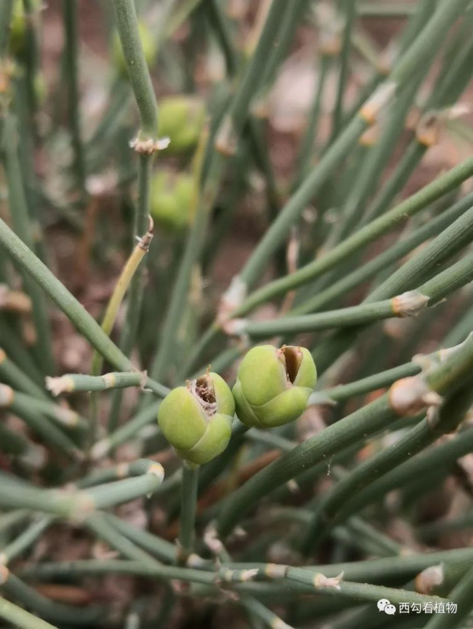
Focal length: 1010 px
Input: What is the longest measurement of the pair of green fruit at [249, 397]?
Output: 1.4 cm.
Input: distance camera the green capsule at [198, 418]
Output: 8.3 cm.
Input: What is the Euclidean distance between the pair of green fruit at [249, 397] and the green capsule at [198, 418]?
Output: 0.5 cm.
